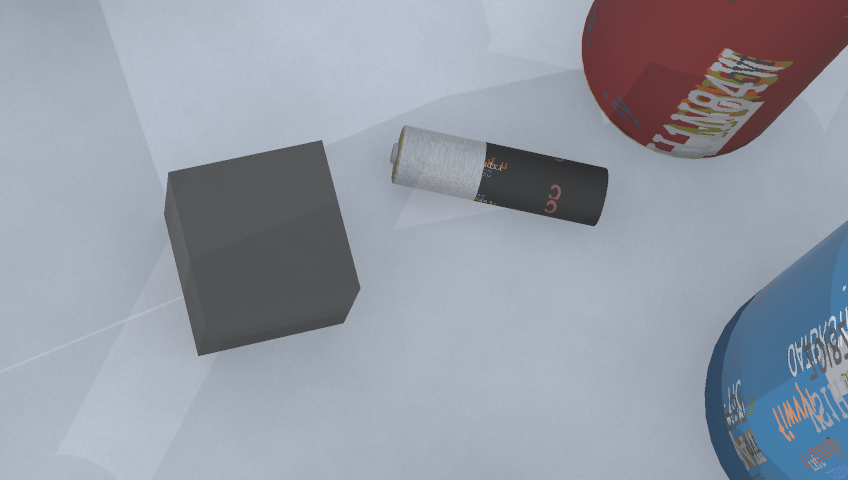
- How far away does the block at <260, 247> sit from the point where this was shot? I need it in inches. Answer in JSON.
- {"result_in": 18.7}
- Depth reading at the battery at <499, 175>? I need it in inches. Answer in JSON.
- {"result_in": 20.1}
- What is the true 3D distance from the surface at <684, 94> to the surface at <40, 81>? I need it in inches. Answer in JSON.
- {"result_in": 6.0}
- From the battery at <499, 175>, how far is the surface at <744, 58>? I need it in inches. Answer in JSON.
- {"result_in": 2.9}
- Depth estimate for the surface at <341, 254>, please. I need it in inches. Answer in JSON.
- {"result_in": 18.8}
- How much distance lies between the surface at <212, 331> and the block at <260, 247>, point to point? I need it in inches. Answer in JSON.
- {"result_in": 0.9}
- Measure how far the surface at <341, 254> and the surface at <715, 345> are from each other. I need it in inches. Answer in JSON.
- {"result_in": 4.0}
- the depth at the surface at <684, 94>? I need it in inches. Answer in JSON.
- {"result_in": 19.3}
